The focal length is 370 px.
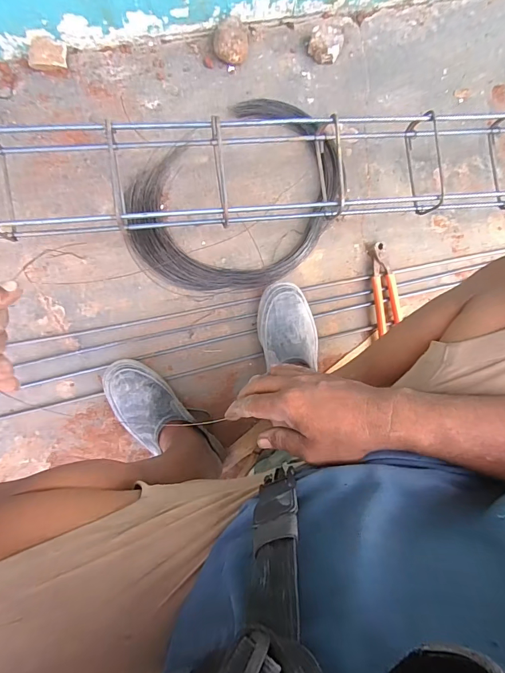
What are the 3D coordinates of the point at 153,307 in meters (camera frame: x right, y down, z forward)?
(-0.197, -0.059, 0.729)

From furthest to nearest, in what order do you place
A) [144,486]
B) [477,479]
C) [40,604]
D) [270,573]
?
[144,486], [477,479], [40,604], [270,573]

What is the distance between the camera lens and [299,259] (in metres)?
0.715

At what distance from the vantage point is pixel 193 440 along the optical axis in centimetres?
65.4

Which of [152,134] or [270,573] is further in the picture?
[152,134]

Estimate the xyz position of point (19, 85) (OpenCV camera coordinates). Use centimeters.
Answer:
(-46.2, -49.7, 72.4)

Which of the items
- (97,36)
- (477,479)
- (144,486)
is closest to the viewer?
(477,479)

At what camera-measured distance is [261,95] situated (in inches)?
29.00

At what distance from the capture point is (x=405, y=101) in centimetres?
74.9

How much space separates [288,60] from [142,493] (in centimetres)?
83.1

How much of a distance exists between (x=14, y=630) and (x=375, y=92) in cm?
95.7

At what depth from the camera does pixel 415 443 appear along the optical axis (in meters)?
0.309

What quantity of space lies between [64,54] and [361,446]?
87.3 centimetres

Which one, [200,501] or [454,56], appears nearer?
[200,501]

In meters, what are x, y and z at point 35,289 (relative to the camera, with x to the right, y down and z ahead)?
(-0.425, -0.092, 0.718)

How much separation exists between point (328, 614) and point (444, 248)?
0.733m

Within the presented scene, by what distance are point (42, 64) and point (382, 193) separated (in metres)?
0.708

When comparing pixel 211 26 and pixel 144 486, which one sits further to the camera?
pixel 211 26

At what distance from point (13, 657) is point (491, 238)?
0.934m

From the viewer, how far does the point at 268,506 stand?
29.7cm

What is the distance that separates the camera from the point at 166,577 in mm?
301

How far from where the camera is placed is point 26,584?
10.08 inches

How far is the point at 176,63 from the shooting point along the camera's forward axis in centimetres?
73.4
